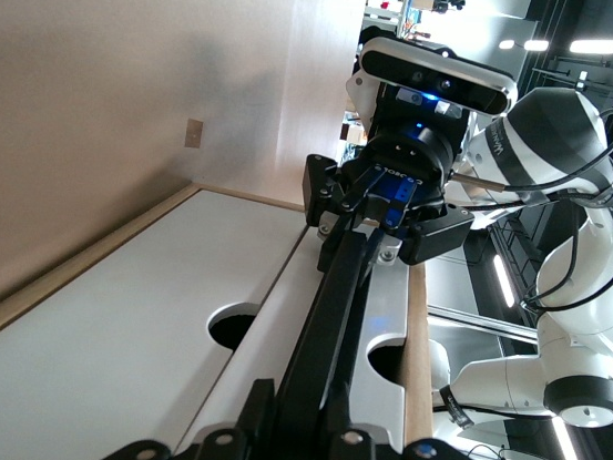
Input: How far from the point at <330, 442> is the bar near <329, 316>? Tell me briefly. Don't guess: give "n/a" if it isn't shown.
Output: That's roughly 7.3 cm.
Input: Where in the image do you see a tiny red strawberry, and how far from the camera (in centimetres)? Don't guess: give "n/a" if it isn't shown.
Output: n/a
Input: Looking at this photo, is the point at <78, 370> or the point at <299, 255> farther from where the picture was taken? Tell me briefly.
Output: That's the point at <299, 255>.
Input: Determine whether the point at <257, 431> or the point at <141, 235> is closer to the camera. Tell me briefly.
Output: The point at <257, 431> is the nearer one.
